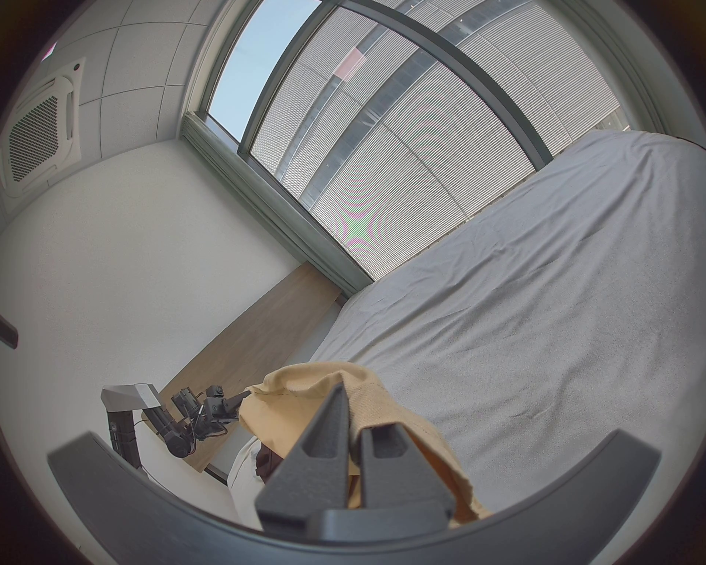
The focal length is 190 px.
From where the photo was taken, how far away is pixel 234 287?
114.0 centimetres

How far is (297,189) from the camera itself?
1.43m

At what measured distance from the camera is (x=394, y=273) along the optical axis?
121.6cm

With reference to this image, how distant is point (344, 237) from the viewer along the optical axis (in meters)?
1.48

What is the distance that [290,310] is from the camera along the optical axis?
4.119 feet

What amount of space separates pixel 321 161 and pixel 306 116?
0.36 m

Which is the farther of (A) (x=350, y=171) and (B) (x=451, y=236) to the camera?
(A) (x=350, y=171)

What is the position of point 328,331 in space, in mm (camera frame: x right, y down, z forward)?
(-177, 351, 1340)

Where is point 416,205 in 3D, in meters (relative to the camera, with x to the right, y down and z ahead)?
(0.402, -0.489, 1.138)

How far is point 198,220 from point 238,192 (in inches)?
16.91

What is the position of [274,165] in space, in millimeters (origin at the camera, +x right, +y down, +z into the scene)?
(-663, -989, 1393)

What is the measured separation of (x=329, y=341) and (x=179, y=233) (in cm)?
127.3

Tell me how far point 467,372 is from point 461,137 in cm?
116.6

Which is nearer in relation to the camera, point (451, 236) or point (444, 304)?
point (444, 304)

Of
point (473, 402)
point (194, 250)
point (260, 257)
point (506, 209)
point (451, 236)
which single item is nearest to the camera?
point (473, 402)

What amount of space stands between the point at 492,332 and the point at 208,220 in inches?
69.22

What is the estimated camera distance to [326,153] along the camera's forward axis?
1.18 metres

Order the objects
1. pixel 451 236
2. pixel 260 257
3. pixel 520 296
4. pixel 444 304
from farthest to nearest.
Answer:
pixel 260 257 → pixel 451 236 → pixel 444 304 → pixel 520 296

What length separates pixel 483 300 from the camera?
1.359ft

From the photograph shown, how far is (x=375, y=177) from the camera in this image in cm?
114.4

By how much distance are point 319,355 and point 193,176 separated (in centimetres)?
187.0

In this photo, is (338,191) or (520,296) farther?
(338,191)

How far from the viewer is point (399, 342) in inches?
22.35
